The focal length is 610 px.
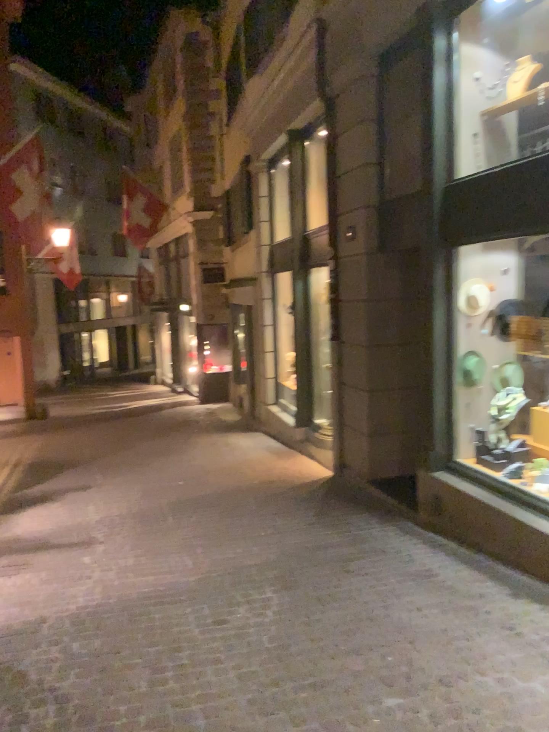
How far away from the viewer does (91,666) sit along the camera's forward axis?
312 cm

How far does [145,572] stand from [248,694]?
5.67 feet

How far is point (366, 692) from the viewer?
279cm

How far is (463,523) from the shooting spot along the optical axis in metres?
4.69

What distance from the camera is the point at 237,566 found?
4.41m

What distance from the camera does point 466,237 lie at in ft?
15.3

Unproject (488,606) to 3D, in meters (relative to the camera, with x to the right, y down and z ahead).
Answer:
(1.25, 1.44, 3.55)

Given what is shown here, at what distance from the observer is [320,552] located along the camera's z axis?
4605 mm

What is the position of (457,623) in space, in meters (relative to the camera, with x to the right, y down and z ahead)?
(1.01, 1.46, 3.36)

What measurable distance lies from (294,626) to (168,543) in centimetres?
177

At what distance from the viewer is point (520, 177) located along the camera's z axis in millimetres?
4156

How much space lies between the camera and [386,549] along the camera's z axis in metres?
4.60

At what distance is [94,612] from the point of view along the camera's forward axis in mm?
3766

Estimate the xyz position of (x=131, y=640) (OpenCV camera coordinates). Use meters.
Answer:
(-0.79, 1.57, 3.38)
